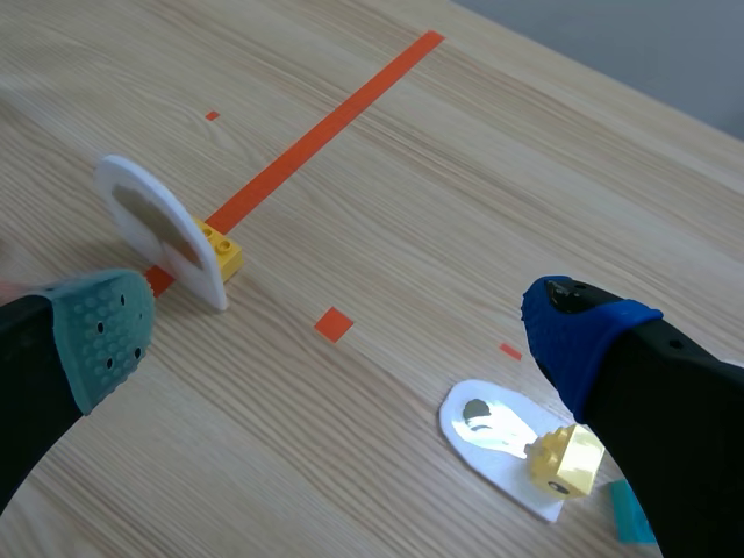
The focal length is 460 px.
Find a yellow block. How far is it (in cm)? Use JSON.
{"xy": [564, 458], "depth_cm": 24.2}
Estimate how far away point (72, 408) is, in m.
0.09
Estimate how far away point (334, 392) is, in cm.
28.4
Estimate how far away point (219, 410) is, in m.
0.27
